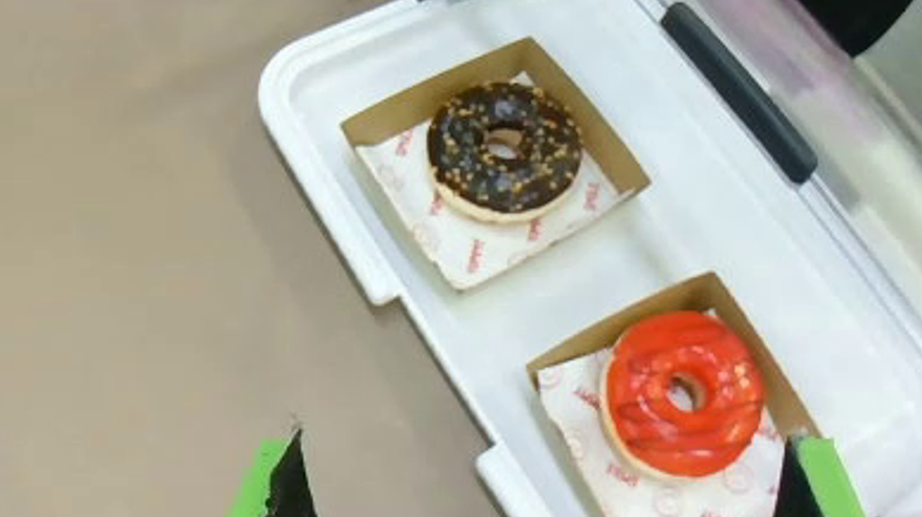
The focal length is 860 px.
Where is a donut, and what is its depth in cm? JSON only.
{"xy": [671, 356], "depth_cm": 45.5}
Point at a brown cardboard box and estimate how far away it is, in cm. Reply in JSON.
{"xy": [702, 295], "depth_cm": 48.7}
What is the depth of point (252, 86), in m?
0.536
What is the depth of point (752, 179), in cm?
56.1
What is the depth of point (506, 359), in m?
0.475
